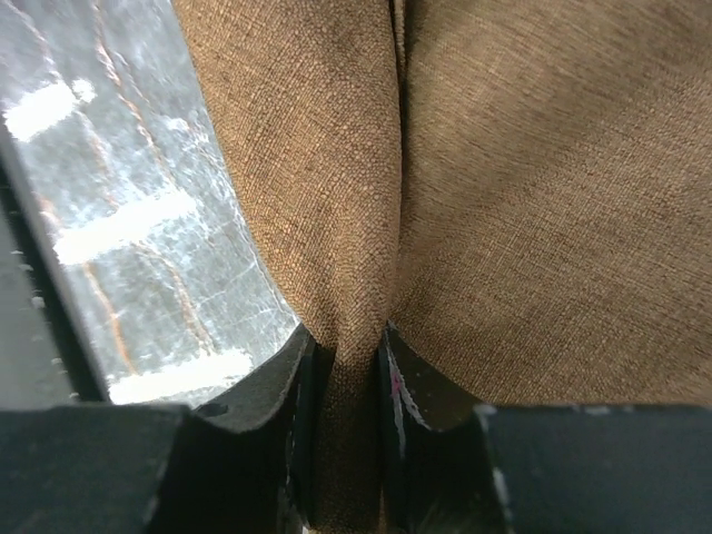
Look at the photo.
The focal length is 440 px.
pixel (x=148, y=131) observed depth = 17.0 centimeters.
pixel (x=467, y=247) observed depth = 13.5 centimeters.
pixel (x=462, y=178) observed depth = 12.8 centimeters.
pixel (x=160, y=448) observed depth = 3.5 centimeters.
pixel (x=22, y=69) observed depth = 18.5 centimeters.
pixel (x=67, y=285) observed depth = 20.0 centimeters.
